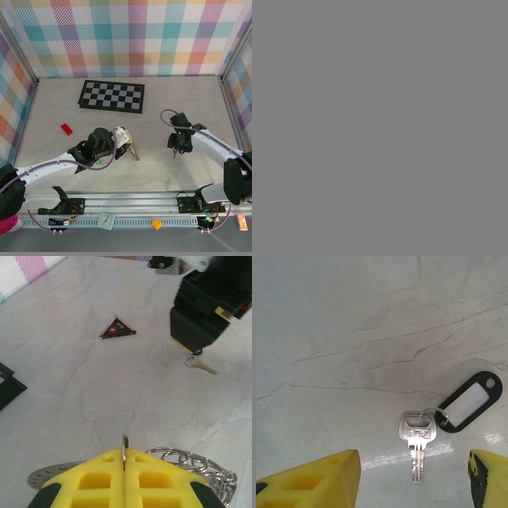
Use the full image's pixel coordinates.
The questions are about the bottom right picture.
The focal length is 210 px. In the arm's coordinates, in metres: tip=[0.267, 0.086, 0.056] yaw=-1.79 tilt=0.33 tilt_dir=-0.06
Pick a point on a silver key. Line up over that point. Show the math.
Silver key: at (417, 437)
Where the gripper would land: (416, 426)
Offset right in the picture ≈ 0.001 m
Offset up in the picture ≈ -0.007 m
Picture right, in the arm's axes = (cos(yaw), sin(yaw)) = (cos(-1.79), sin(-1.79)) = (-0.217, -0.976)
Picture up, in the arm's axes = (-sin(yaw), cos(yaw)) = (0.976, -0.217)
Move = offset right × picture right + offset up × picture up = 0.001 × (-0.217, -0.976) + (-0.007) × (0.976, -0.217) = (-0.007, 0.001) m
Goal = tip + move = (0.267, 0.086) + (-0.007, 0.001) = (0.260, 0.087) m
Length of the move = √((-0.007)² + 0.001²) = 0.007 m
Lined up before moving (within 0.02 m)? 0.007 < 0.02, so yes
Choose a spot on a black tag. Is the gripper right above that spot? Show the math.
Black tag: at (472, 402)
Where the gripper would land: (416, 426)
Offset right in the picture ≈ 0.036 m
Offset up in the picture ≈ 0.016 m
Picture right, in the arm's axes = (cos(yaw), sin(yaw)) = (cos(-1.79), sin(-1.79)) = (-0.217, -0.976)
Picture up, in the arm's axes = (-sin(yaw), cos(yaw)) = (0.976, -0.217)
Move = offset right × picture right + offset up × picture up = 0.036 × (-0.217, -0.976) + 0.016 × (0.976, -0.217) = (0.008, -0.039) m
Goal = tip + move = (0.267, 0.086) + (0.008, -0.039) = (0.275, 0.047) m
Length of the move = √(0.008² + (-0.039)²) = 0.040 m
Lined up (within 0.02 m)? 0.040 ≥ 0.02, so no
